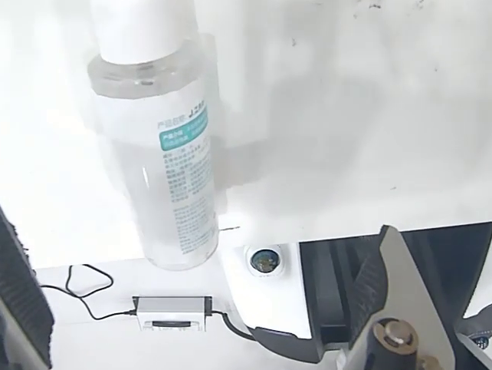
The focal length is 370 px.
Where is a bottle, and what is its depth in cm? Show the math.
Pixel: (146, 74)
Edge pixels: (89, 81), (202, 56)
Apparent size = √((202 - 89)² + (81 - 56)²) = 116 px
Actual size ≈ 3.8 cm
Distance = focal length · actual size / apparent size = 370 · 3.8 / 116 = 12.1 cm
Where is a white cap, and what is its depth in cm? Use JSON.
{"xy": [136, 12], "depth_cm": 10.4}
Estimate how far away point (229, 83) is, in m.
0.149
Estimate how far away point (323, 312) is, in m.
0.772
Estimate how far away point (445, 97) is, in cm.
14.9
